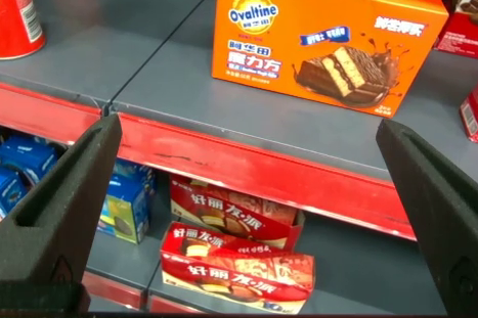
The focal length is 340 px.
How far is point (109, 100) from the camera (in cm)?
30.2
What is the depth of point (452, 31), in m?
0.42
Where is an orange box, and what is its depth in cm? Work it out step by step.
Location: (327, 36)
Edges: (216, 19), (424, 58)
Span in pixels = sqrt((424 - 216)**2 + (58 - 19)**2) = 212 px
Actual span ~ 17.7 cm
Distance = focal length * actual span / span in pixels = 340 * 17.7 / 212 = 28.4 cm
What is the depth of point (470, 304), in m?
0.08
